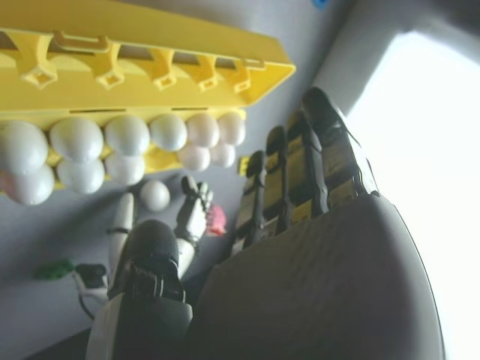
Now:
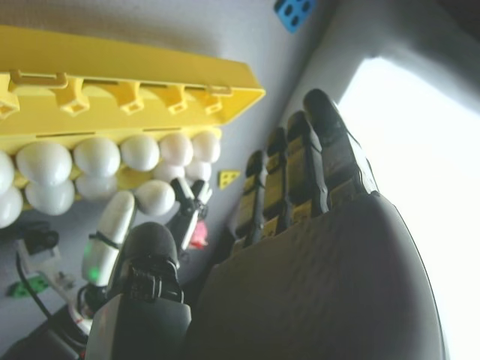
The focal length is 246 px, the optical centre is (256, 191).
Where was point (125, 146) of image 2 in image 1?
[154, 125]
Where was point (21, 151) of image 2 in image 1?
[54, 126]
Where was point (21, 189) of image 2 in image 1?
[53, 167]
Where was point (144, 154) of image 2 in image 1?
[173, 133]
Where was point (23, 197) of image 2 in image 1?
[55, 175]
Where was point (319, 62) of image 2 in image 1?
[346, 41]
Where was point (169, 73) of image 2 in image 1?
[204, 44]
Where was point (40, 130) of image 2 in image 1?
[73, 104]
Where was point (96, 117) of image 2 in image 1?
[127, 93]
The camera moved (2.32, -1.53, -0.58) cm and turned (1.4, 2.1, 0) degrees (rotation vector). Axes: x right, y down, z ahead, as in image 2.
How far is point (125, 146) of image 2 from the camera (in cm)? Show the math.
Match in image 1: (154, 125)
Lens distortion: small
With the camera's turn undone = (154, 125) rotated by (-1.4, -2.1, 0) degrees = (144, 130)
Disparity in x = 144 - 125 = 19 px
Pixels from centre = 144 - 256 = -112 px
Depth = (focal length × move right - pixels from centre × move ahead) / disparity = (246 × 2.32 - (-112) × (-0.58)) / 19 = (570.72 - 64.96) / 19 = 505.76 / 19 = 26.6 cm
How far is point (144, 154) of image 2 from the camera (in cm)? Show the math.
Match in image 1: (173, 133)
Lens distortion: small
With the camera's turn undone = (173, 133) rotated by (-1.4, -2.1, 0) degrees = (163, 139)
Disparity in x = 163 - 144 = 19 px
Pixels from centre = 163 - 256 = -93 px
Depth = (focal length × move right - pixels from centre × move ahead) / disparity = (246 × 2.32 - (-93) × (-0.58)) / 19 = (570.72 - 53.94) / 19 = 516.78 / 19 = 27.2 cm
